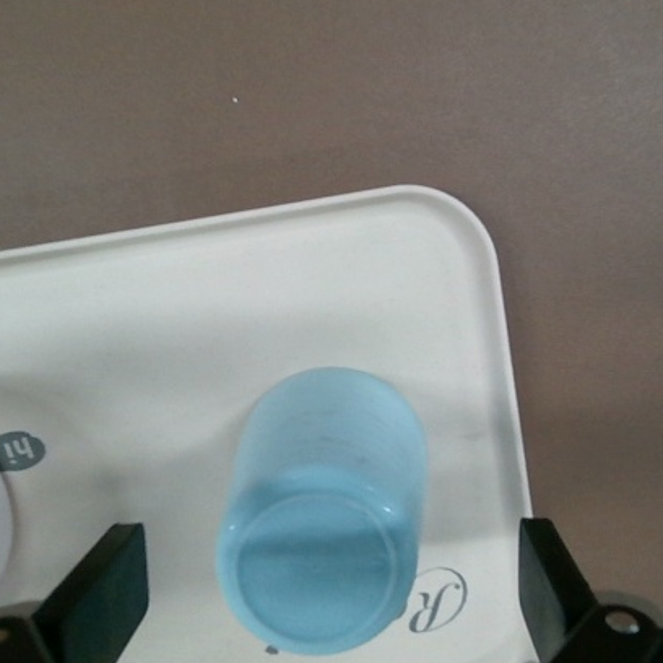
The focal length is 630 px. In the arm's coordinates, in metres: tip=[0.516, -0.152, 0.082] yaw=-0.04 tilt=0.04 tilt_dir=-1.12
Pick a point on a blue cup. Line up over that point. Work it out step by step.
Blue cup: at (327, 512)
Spot straight below the gripper: (336, 531)
Error right in the picture ≈ -0.002 m
Error up in the picture ≈ 0.005 m
Picture right, in the arm's axes = (cos(yaw), sin(yaw)) = (cos(-0.04), sin(-0.04)) = (0.999, -0.040)
Picture up, in the arm's axes = (-sin(yaw), cos(yaw)) = (0.040, 0.999)
Move = error right · picture right + error up · picture up = -0.002 · (0.999, -0.040) + 0.005 · (0.040, 0.999) = (-0.002, 0.005) m
Target = tip + move = (0.516, -0.152) + (-0.002, 0.005) = (0.514, -0.147) m
Distance to move = √((-0.002)² + 0.005²) = 0.005 m
Lined up to begin with (within 0.02 m)? 0.005 < 0.02, so yes
